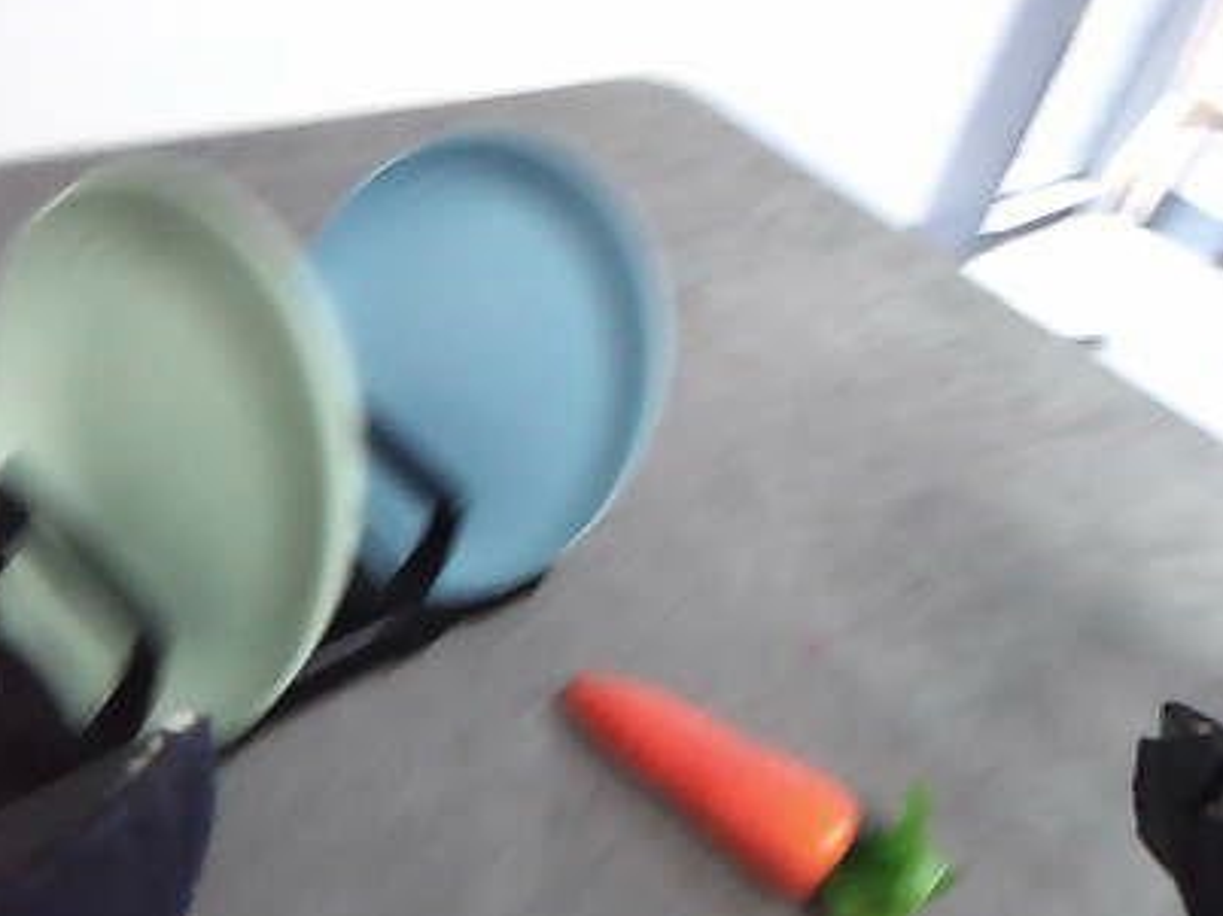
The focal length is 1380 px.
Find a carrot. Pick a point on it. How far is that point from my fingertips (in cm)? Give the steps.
Where the fingertips would meet: pixel (685, 755), depth ≈ 13.3 cm
Carrot: pixel (780, 817), depth ≈ 53.6 cm
Forward = object depth - fingertip depth = 53.6 - 13.3 = 40.3 cm
Right of the fingertips ≈ 3.7 cm
Down from the fingertips ≈ 10.5 cm
Total distance = √(forward² + right² + down²) = √(40.3² + 3.7² + 10.5²) = 41.8 cm
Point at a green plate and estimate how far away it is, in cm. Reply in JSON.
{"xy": [159, 366], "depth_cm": 51.1}
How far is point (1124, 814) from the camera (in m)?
0.648
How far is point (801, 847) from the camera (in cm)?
52.9
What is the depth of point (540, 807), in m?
0.547
